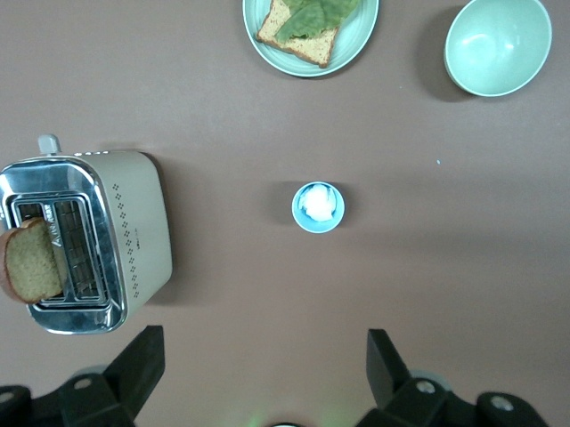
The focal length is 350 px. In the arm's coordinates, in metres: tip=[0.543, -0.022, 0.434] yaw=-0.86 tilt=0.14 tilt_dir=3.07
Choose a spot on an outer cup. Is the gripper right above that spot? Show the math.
Outer cup: at (312, 226)
Where the gripper would land: (306, 209)
Offset right in the image: about 0.010 m
Offset up in the image: about -0.023 m
Image right, in the arm's axes = (cos(yaw), sin(yaw)) = (cos(-0.86), sin(-0.86)) = (0.652, -0.758)
Image up, in the arm's axes = (-sin(yaw), cos(yaw)) = (0.758, 0.652)
Move = offset right * image right + offset up * image up = 0.010 * (0.652, -0.758) + (-0.023) * (0.758, 0.652) = (-0.011, -0.023) m
Goal = tip + move = (0.543, -0.022) + (-0.011, -0.023) = (0.532, -0.045) m
Length of the move = sqrt((-0.011)^2 + (-0.023)^2) = 0.025 m
Lined up (within 0.02 m)? 0.025 >= 0.02, so no
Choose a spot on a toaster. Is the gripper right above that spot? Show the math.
Toaster: at (100, 200)
Where the gripper would land: (306, 209)
Offset right in the image: about -0.259 m
Offset up in the image: about 0.035 m
Image right, in the arm's axes = (cos(yaw), sin(yaw)) = (cos(-0.86), sin(-0.86)) = (0.652, -0.758)
Image up, in the arm's axes = (-sin(yaw), cos(yaw)) = (0.758, 0.652)
Move = offset right * image right + offset up * image up = -0.259 * (0.652, -0.758) + 0.035 * (0.758, 0.652) = (-0.142, 0.219) m
Goal = tip + move = (0.543, -0.022) + (-0.142, 0.219) = (0.401, 0.197) m
Length of the move = sqrt((-0.142)^2 + 0.219^2) = 0.261 m
Lined up (within 0.02 m)? 0.261 >= 0.02, so no
